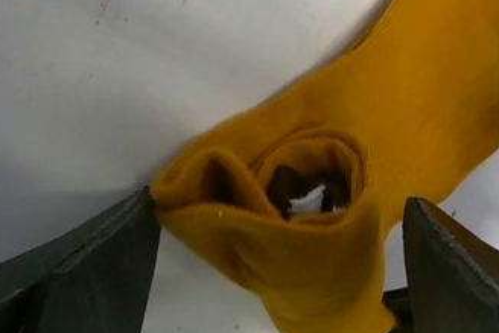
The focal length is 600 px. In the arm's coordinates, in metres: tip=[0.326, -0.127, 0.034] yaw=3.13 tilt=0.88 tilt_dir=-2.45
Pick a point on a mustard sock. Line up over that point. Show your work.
Mustard sock: at (479, 41)
Spot straight below the gripper: (273, 203)
Gap right in the picture ≈ 0.100 m
Gap up in the picture ≈ 0.028 m
Picture right, in the arm's axes = (cos(yaw), sin(yaw)) = (cos(3.13), sin(3.13)) = (-1.000, 0.012)
Picture up, in the arm's axes = (-sin(yaw), cos(yaw)) = (-0.012, -1.000)
Move = gap right × picture right + gap up × picture up = 0.100 × (-1.000, 0.012) + 0.028 × (-0.012, -1.000) = (-0.100, -0.027) m
Goal = tip + move = (0.326, -0.127) + (-0.100, -0.027) = (0.226, -0.154) m
Distance to move = √((-0.100)² + (-0.027)²) = 0.104 m
Lined up to begin with (within 0.02 m)? 0.104 ≥ 0.02, so no
